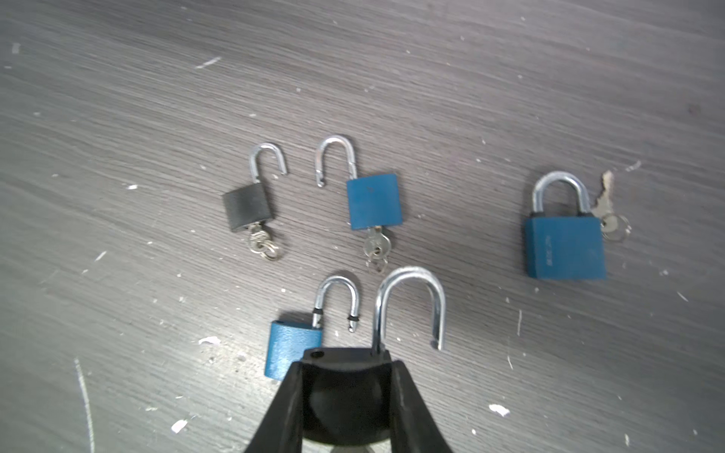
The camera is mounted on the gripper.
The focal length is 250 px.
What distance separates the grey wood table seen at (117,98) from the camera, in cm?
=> 22.0
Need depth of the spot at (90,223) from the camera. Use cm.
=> 21.0
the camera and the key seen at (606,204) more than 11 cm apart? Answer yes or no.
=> Yes
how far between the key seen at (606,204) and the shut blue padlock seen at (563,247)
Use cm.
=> 5.5
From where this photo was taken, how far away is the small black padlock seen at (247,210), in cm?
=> 18.9
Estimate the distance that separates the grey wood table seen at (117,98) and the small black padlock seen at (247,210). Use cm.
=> 16.0
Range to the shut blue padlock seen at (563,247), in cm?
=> 16.8
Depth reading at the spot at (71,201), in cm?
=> 21.3
